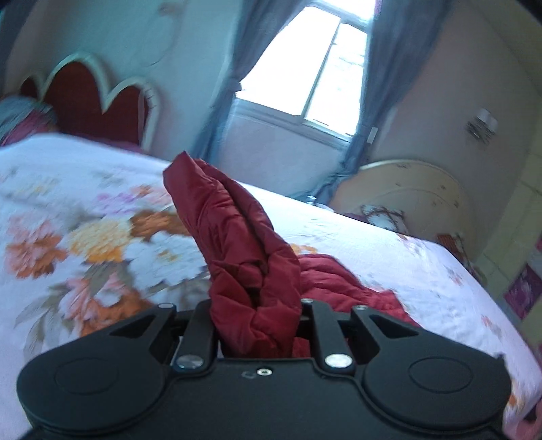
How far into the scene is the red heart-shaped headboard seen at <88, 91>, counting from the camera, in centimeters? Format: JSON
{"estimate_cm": 108.9}
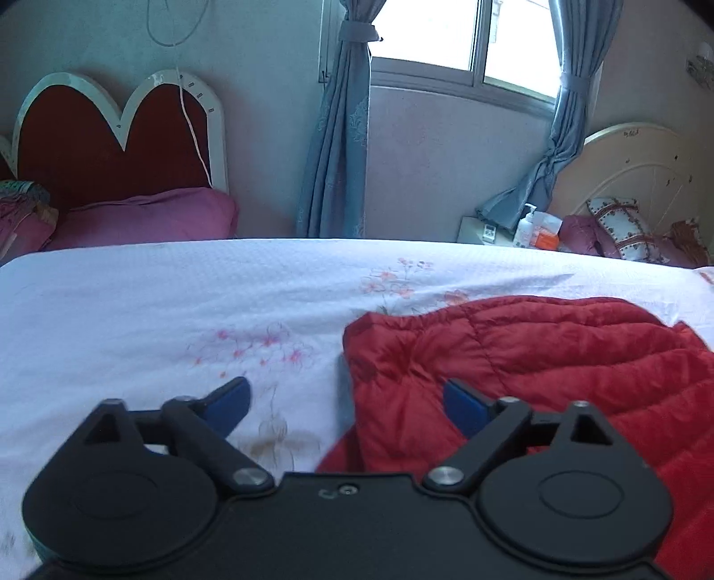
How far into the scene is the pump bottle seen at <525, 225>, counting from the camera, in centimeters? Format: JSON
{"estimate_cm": 102.0}
